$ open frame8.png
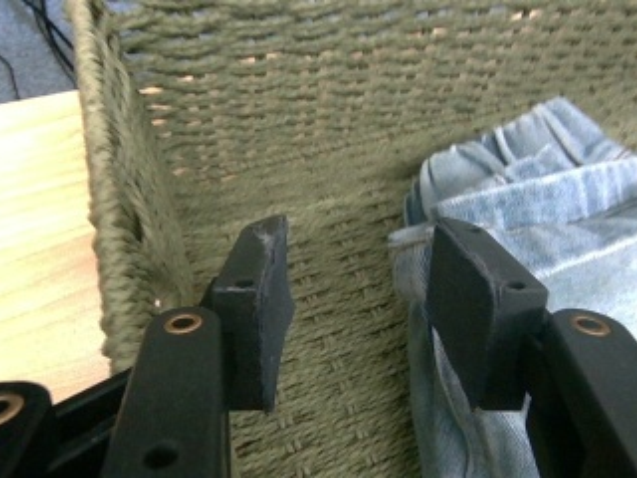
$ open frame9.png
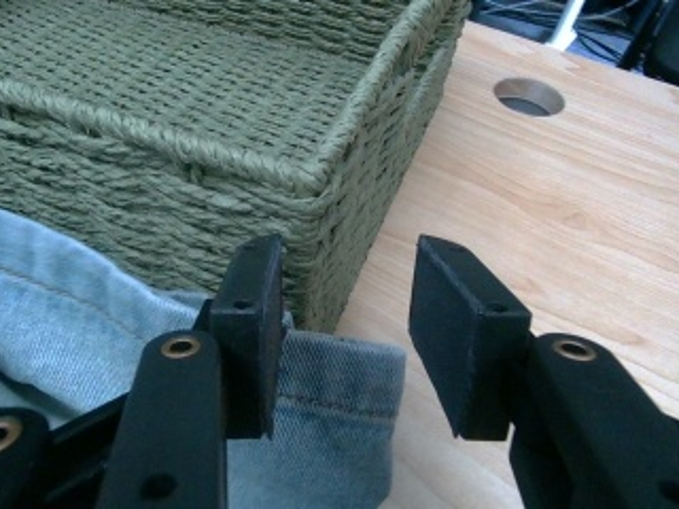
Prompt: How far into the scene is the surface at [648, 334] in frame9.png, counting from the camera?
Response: Approximately 221 millimetres.

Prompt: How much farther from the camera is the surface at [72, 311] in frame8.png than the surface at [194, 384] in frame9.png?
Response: 146 millimetres.

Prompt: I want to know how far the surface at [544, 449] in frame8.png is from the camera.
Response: Approximately 69 millimetres.

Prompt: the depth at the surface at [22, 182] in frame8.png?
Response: Approximately 233 millimetres.

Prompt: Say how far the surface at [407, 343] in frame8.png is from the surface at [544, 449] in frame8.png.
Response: Approximately 138 millimetres.

